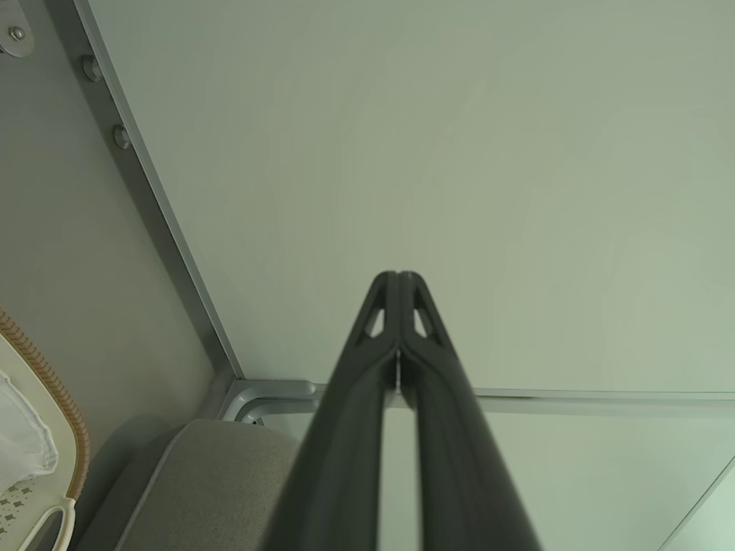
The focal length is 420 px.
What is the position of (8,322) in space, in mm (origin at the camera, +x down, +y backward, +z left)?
(40, -356, 305)

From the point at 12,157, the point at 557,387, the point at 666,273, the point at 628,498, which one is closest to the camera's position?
the point at 12,157

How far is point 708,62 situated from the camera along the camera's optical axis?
1.424ft

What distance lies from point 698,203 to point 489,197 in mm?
283

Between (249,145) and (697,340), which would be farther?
(697,340)

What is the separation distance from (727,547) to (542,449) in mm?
714

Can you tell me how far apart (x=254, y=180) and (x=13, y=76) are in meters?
0.307

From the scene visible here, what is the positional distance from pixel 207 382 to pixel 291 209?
48.1 centimetres

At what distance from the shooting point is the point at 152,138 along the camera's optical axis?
599mm

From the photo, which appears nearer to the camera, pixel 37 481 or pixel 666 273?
pixel 37 481

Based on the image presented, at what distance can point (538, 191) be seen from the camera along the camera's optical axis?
0.567 meters

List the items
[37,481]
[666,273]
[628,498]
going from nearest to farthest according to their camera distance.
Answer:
[37,481]
[666,273]
[628,498]

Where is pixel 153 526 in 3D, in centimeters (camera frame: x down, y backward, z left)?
(32.8, -55.0, 27.9)

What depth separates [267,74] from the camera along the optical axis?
52.5 centimetres

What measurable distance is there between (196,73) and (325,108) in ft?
0.568

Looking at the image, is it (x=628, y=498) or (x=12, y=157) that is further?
(x=628, y=498)

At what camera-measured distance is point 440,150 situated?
1.820 ft

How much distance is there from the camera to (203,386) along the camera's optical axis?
89.4 centimetres

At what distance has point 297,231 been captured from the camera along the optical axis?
0.667 metres

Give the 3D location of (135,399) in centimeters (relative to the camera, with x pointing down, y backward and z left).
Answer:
(20.5, -70.0, 38.2)

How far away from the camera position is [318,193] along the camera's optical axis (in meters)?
0.620

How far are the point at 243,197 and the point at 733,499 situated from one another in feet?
4.252

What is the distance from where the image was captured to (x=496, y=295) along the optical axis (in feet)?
2.269
